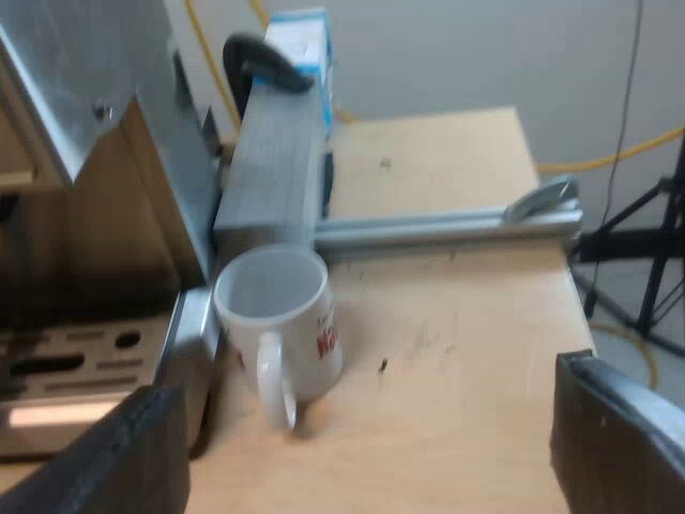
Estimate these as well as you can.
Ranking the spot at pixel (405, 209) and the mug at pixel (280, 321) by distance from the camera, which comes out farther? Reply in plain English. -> Of the spot at pixel (405, 209) and the mug at pixel (280, 321), the one sitting further away is the spot at pixel (405, 209).
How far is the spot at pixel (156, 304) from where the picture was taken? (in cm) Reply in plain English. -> The spot at pixel (156, 304) appears at a camera distance of 51.6 centimetres.
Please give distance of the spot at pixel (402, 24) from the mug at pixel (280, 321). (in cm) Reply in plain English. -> Taking depth into account, the spot at pixel (402, 24) and the mug at pixel (280, 321) are 96.0 centimetres apart.
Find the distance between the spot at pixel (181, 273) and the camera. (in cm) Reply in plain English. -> The distance from the camera to the spot at pixel (181, 273) is 52.4 centimetres.
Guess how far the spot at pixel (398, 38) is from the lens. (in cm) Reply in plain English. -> The spot at pixel (398, 38) lies at roughly 126.3 centimetres from the camera.
